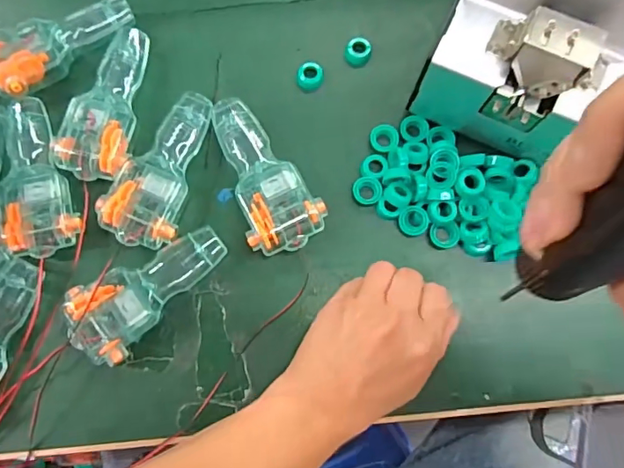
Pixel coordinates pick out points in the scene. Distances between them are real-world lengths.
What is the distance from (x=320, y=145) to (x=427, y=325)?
0.576 feet

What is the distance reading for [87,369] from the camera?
0.362 m

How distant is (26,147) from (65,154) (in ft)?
0.124

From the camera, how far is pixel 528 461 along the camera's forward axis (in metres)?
0.513

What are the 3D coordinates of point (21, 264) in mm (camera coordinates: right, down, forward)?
(-216, 22, 359)

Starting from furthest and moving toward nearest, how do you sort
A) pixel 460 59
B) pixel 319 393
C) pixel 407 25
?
pixel 407 25, pixel 460 59, pixel 319 393

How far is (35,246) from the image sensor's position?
14.16 inches

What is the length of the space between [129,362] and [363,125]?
260 millimetres

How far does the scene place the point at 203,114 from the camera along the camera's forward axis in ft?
1.289

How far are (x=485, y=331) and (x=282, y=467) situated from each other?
0.600ft

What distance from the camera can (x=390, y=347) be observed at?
0.303 meters

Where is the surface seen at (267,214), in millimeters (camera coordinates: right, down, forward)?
(-33, -14, 367)

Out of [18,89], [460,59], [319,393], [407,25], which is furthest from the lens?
[407,25]

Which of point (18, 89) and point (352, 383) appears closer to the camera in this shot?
point (352, 383)

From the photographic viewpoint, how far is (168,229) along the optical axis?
0.362 meters

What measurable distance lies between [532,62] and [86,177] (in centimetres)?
32.0

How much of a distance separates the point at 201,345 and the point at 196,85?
0.213 metres

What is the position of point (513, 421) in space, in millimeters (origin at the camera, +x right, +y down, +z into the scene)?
(215, 201, 539)

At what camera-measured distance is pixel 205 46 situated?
0.425 meters

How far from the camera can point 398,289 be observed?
326mm

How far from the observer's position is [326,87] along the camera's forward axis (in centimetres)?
42.3

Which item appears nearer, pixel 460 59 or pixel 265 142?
pixel 460 59

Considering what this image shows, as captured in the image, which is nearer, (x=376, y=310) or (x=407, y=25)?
(x=376, y=310)
